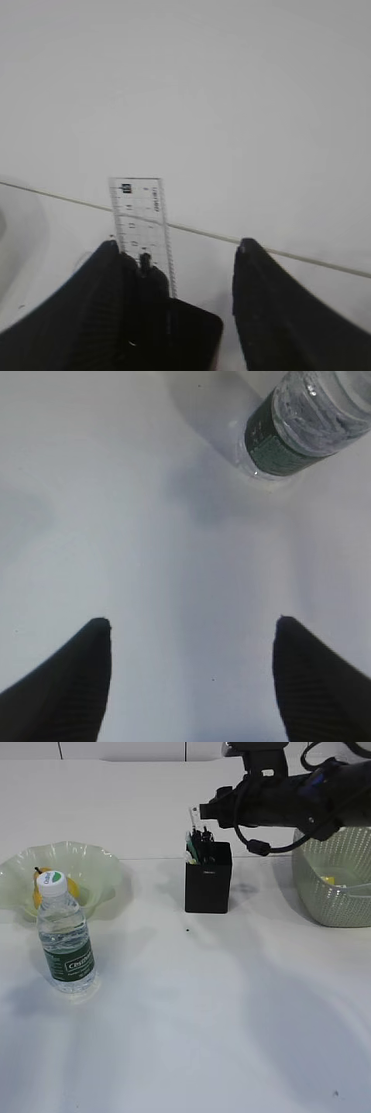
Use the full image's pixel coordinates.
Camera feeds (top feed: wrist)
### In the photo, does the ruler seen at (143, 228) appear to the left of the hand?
yep

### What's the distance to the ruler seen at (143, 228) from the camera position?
7.3 inches

